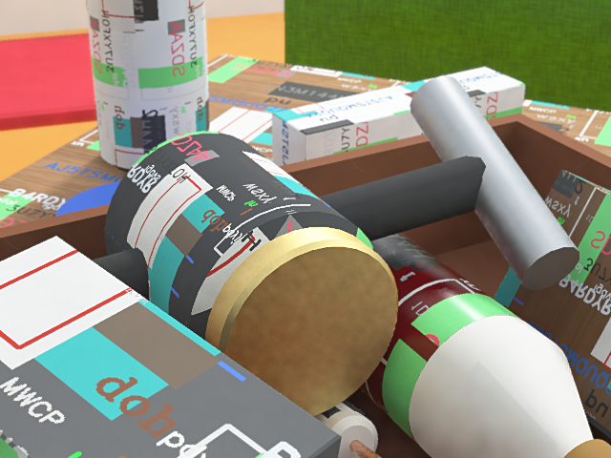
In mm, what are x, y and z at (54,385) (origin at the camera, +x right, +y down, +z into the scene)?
(-68, 42, 295)

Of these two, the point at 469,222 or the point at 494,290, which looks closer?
the point at 494,290

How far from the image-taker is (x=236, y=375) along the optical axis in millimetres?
306

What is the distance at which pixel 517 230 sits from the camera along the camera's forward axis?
1.480 feet

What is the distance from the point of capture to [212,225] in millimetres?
409

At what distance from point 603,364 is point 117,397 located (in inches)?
9.24

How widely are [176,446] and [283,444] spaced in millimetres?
28

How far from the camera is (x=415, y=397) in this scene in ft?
1.397

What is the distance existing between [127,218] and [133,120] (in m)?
0.260

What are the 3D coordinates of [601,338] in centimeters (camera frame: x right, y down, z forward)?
(12.4, 4.6, 45.4)

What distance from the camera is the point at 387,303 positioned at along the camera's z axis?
1.372 ft

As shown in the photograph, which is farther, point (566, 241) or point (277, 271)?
point (566, 241)

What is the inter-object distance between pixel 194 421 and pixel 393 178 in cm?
20.3

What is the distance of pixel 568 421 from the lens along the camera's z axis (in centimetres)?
40.0

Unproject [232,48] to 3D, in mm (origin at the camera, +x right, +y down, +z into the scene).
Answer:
(-240, -594, 3573)

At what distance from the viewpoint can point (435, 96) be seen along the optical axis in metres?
0.500

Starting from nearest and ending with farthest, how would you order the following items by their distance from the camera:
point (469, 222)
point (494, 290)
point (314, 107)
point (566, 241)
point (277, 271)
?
point (277, 271) → point (566, 241) → point (494, 290) → point (469, 222) → point (314, 107)

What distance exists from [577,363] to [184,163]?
18.5 centimetres

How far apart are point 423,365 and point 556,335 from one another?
7.9cm

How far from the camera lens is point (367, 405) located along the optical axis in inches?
19.32

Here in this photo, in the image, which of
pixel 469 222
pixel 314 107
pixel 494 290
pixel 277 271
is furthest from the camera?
pixel 314 107

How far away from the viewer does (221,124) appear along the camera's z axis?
0.805m
